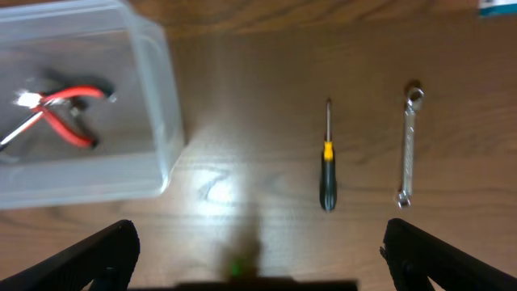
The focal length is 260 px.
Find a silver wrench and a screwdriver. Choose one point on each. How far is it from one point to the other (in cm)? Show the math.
Silver wrench: pixel (415, 93), depth ≈ 32.0 cm
Screwdriver: pixel (327, 181), depth ≈ 34.8 cm
Difference across the image ≈ 15.1 cm
Depth difference = 34.8 − 32.0 = 2.8 cm
Straight-line distance = √(difference across the image² + depth difference²) = √(15.1² + 2.8²) = 15.4 cm
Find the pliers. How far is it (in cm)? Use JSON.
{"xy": [33, 100], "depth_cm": 32.8}
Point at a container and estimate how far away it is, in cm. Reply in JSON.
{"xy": [79, 41], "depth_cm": 32.5}
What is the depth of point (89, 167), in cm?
37.8
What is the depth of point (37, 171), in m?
0.385
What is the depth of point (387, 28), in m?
0.301
